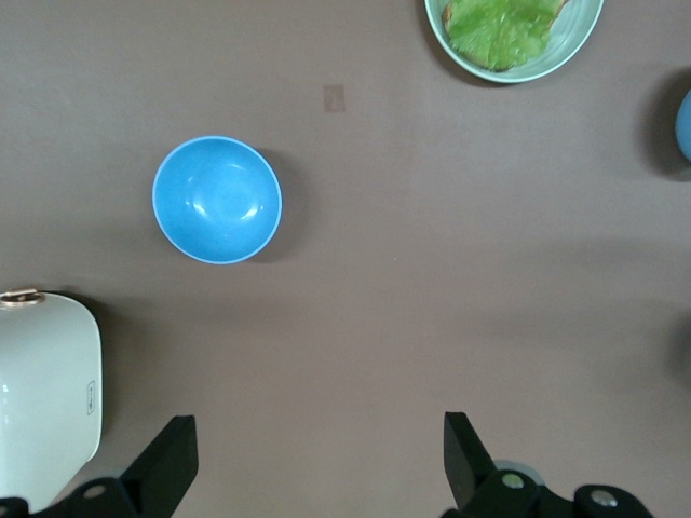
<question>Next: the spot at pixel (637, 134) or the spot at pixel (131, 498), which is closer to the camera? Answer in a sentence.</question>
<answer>Looking at the spot at pixel (637, 134) and the spot at pixel (131, 498), the camera sits closer to the spot at pixel (131, 498).</answer>
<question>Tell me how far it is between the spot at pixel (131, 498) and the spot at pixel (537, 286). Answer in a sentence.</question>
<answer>The spot at pixel (537, 286) lies at a distance from the spot at pixel (131, 498) of about 52.6 centimeters.</answer>
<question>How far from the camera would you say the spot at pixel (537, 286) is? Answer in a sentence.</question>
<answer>The spot at pixel (537, 286) lies at roughly 53.8 centimeters from the camera.</answer>
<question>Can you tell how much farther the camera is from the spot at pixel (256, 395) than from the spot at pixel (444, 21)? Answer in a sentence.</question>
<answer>The extra depth of the spot at pixel (256, 395) over the spot at pixel (444, 21) is 9.9 centimeters.</answer>
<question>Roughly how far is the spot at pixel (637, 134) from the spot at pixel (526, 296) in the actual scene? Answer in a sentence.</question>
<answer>Going straight from the spot at pixel (637, 134) to the spot at pixel (526, 296) covers 23.6 centimeters.</answer>
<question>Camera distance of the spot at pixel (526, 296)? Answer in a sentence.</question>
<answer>From the viewpoint of this photo, the spot at pixel (526, 296) is 54.0 centimeters away.</answer>
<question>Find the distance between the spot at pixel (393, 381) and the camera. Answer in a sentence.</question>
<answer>From the viewpoint of this photo, the spot at pixel (393, 381) is 55.5 centimeters away.</answer>
